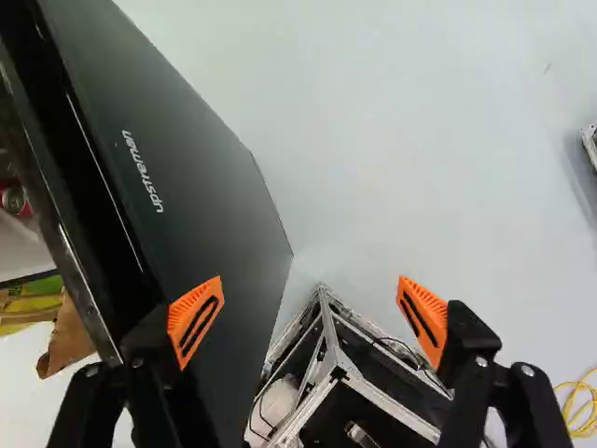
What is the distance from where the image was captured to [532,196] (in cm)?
92.6

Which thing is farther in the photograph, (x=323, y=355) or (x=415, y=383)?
(x=415, y=383)

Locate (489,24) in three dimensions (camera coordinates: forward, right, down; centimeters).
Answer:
(86.6, 74.2, -85.1)

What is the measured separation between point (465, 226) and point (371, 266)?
0.428m

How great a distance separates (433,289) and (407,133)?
662 mm

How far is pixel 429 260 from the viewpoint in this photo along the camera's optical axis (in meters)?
0.942

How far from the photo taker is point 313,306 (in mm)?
875

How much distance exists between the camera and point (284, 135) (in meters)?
0.896

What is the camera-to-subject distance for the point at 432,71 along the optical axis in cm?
88.2

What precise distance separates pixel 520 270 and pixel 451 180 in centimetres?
50.3

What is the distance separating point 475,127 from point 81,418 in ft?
4.060

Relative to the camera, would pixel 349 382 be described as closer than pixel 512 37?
Yes

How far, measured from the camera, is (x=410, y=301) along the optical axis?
0.156 metres

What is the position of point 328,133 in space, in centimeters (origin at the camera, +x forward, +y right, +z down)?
(89.7, 8.8, -40.6)

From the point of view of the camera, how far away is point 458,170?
0.915 metres

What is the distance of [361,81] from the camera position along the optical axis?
883 mm

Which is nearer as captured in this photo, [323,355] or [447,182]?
[323,355]

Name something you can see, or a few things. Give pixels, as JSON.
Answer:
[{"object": "can", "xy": [14, 200]}]
